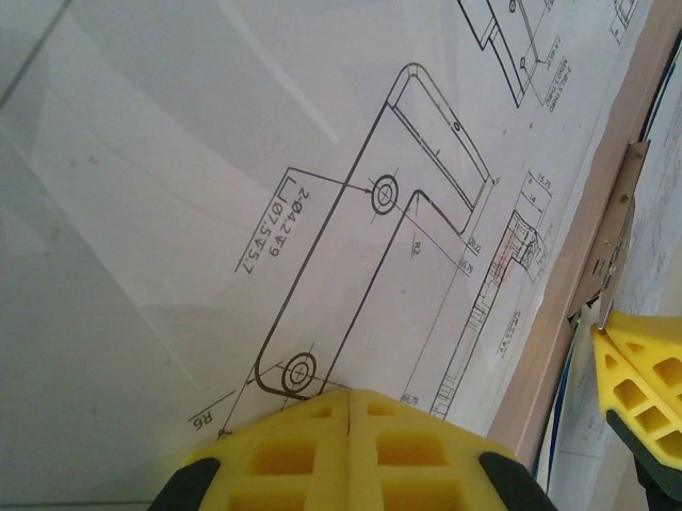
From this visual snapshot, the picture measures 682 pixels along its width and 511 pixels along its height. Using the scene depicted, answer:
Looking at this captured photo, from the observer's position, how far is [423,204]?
99mm

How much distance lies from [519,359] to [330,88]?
0.442 ft

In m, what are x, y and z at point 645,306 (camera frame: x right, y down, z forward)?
(0.243, 0.041, 0.331)

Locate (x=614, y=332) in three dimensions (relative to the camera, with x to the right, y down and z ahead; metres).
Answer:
(0.123, 0.035, 0.187)

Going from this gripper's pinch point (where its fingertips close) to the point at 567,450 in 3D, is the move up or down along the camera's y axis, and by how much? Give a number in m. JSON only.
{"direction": "down", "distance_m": 0.082}

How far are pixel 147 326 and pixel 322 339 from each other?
1.40 inches

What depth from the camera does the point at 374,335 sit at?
0.317ft

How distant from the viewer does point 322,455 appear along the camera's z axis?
65 millimetres

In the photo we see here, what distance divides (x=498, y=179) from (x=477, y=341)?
52 mm

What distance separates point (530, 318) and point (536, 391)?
46mm

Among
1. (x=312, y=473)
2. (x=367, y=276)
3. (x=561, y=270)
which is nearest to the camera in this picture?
(x=312, y=473)

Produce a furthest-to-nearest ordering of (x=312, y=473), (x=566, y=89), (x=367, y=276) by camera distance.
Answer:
(x=566, y=89) → (x=367, y=276) → (x=312, y=473)

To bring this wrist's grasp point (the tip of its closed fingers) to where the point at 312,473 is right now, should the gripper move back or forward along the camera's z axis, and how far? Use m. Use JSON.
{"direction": "back", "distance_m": 0.033}

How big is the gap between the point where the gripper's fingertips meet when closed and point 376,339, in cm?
1.7

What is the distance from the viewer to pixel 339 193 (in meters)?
0.08

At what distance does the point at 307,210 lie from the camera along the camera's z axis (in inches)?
2.98

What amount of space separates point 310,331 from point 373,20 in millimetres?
60

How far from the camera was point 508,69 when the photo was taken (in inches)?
4.49

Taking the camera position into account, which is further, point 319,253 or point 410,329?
point 410,329

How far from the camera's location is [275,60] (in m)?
0.07

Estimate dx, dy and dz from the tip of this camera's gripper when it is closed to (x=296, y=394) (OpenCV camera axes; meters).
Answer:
(-0.010, -0.007, -0.010)

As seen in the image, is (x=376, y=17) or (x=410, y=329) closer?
(x=376, y=17)

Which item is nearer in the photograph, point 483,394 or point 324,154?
point 324,154

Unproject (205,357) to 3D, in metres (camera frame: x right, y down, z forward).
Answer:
(-0.022, 0.016, 0.067)

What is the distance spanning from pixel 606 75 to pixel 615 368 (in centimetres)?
12.7

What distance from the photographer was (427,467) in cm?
6.0

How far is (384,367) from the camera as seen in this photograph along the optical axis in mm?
102
